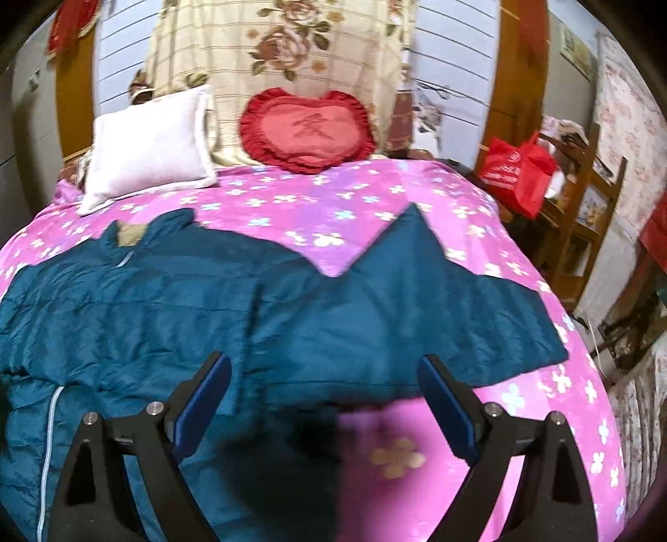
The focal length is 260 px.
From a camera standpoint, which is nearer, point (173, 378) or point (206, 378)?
point (206, 378)

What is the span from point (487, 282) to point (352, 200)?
319 millimetres

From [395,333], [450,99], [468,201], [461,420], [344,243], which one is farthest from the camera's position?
[450,99]

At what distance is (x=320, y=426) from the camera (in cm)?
17.1

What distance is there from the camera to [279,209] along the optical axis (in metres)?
0.46

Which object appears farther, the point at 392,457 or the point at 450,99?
the point at 450,99

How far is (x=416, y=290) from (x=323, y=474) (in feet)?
0.50

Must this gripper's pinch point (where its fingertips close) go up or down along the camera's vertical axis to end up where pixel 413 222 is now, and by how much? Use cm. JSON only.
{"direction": "up", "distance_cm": 9.5}

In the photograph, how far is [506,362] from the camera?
0.733 ft

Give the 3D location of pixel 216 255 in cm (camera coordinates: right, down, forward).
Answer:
(-13.2, -3.6, 29.7)

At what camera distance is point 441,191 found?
57.6 centimetres

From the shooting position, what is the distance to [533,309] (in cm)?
27.7

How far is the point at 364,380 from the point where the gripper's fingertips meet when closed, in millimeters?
38

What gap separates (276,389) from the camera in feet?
0.49

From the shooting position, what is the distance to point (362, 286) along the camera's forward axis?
179 millimetres

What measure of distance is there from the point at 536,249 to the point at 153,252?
117.6 centimetres

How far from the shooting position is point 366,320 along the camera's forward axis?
0.16 metres

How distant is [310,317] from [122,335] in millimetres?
188

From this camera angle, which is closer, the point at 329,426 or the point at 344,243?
the point at 329,426

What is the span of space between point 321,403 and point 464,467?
159mm

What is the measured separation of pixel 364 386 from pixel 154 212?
0.53m

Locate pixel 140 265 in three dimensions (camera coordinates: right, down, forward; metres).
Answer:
(-0.239, -0.025, 0.273)

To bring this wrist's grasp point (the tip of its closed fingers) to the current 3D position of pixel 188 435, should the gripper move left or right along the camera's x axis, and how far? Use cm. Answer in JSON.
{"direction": "left", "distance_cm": 4.4}

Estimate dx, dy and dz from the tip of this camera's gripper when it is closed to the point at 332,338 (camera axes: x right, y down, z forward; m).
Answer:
(0.005, -0.003, 0.027)

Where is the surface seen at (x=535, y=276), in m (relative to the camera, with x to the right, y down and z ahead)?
(0.437, -0.017, 0.389)

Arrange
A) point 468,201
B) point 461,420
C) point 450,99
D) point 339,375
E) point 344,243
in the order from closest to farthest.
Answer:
point 461,420 → point 339,375 → point 344,243 → point 468,201 → point 450,99

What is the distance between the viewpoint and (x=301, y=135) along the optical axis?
27.60 inches
